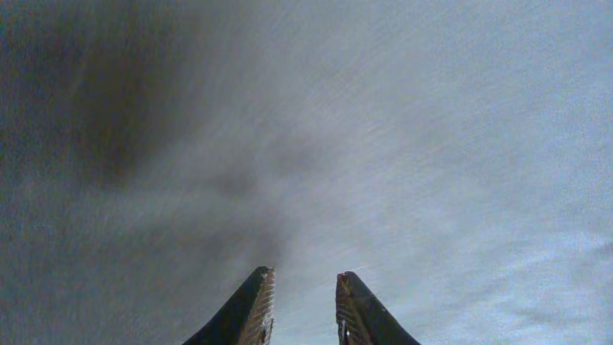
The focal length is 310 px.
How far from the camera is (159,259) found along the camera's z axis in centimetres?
11.5

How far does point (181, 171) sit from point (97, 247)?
4.0 centimetres

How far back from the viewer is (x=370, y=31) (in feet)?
0.392

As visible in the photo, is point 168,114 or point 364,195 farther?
point 364,195

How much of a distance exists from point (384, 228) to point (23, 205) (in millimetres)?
138

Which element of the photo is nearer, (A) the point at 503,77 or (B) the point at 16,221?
(B) the point at 16,221

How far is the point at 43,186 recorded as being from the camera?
9.8 cm

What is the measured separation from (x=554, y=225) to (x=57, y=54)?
0.265 meters

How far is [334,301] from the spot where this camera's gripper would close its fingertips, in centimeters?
6.5

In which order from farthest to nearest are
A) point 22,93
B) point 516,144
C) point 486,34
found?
point 516,144 → point 486,34 → point 22,93

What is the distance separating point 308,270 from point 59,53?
0.390 ft

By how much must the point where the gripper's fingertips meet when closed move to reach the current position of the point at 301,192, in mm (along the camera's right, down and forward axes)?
(-2, -26, 33)

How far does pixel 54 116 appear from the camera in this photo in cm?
9.4

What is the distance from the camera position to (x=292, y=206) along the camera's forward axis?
12.9cm

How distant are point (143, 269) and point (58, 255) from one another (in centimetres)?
2.7

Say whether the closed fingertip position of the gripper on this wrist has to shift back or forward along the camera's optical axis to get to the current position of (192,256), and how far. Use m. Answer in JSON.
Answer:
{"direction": "forward", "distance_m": 0.024}

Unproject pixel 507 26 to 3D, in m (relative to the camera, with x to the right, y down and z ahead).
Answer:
(0.092, -0.068, 0.142)

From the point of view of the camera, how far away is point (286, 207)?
12.8 cm

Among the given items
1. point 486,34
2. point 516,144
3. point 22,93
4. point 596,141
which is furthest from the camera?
point 596,141

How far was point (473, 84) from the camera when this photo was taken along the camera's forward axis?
0.473ft

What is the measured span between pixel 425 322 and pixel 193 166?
15.9 cm

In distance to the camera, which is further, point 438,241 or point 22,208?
point 438,241

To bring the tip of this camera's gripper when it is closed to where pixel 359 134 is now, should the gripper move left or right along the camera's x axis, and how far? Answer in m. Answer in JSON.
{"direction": "right", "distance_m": 0.023}

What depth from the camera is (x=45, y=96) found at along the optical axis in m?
0.092

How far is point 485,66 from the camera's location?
0.471 ft

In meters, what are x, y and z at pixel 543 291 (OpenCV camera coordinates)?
(0.167, 0.084, 0.218)

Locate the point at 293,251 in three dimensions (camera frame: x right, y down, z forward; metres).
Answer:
(-0.006, 0.034, 0.135)
